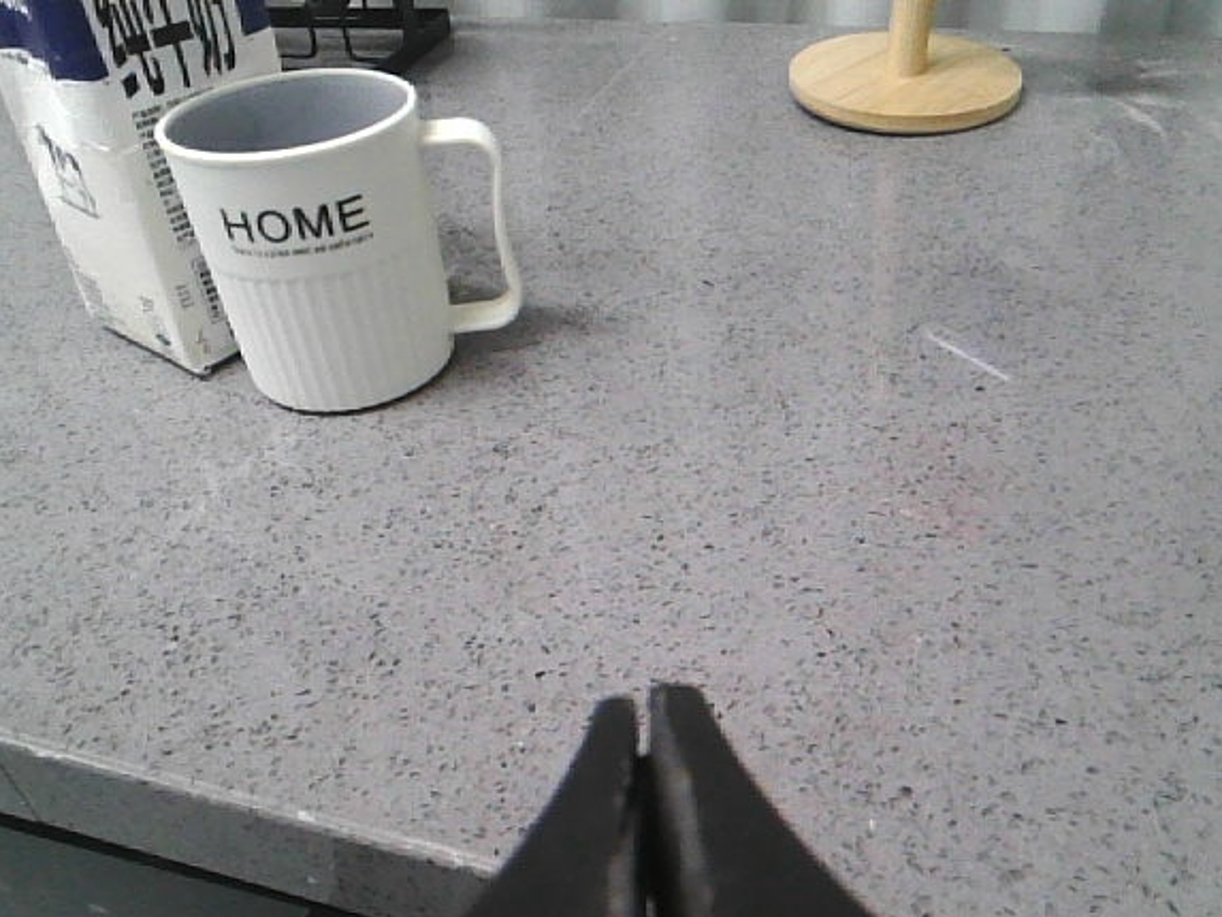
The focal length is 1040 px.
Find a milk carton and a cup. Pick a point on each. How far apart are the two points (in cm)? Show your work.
Milk carton: at (114, 190), depth: about 34.1 cm
Cup: at (316, 235), depth: about 31.8 cm
Difference in the image plane: about 7.5 cm
Depth difference = 34.1 - 31.8 = 2.3 cm
Total distance = sqrt(difference in the image plane^2 + depth difference^2) = sqrt(7.5^2 + 2.3^2) = 7.8 cm
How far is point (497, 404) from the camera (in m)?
0.364
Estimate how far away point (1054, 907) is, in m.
0.212
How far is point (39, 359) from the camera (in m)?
0.403
